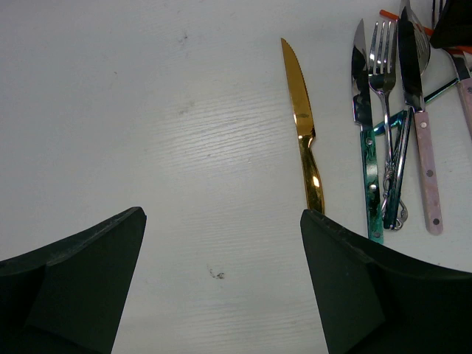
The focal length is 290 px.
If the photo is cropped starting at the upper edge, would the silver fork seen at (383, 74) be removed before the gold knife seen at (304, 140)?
Yes

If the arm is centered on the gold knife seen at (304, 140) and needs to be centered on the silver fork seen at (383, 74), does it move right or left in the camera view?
Right

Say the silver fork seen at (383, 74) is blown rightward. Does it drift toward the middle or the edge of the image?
The edge

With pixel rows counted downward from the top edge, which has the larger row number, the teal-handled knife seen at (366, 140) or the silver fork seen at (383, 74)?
The teal-handled knife

